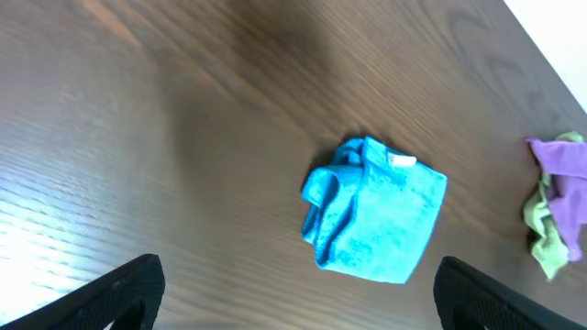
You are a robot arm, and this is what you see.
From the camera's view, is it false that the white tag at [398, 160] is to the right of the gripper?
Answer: no
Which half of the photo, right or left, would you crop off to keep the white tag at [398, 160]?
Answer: left
